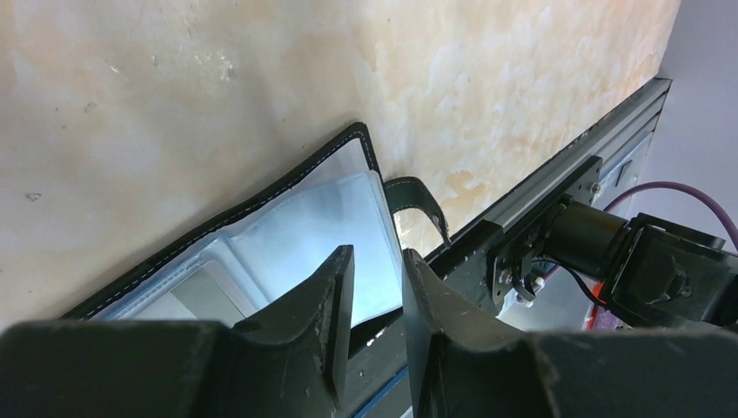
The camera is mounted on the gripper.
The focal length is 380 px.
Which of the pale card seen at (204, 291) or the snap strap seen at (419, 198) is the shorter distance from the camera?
pale card

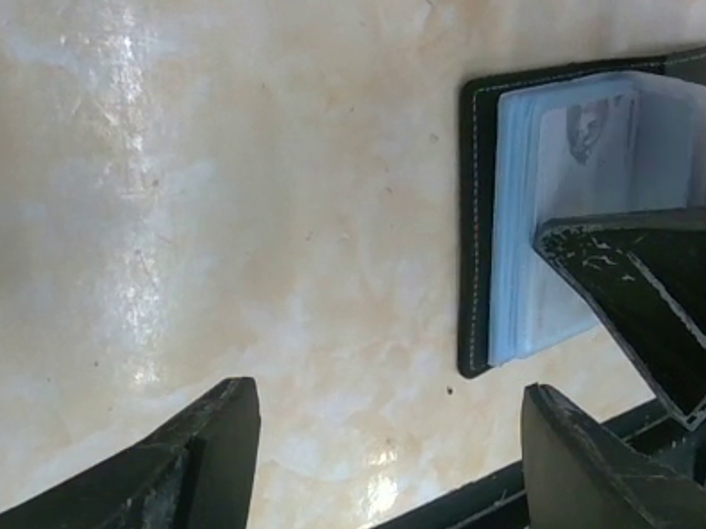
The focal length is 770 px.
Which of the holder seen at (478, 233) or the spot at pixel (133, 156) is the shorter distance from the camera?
spot at pixel (133, 156)

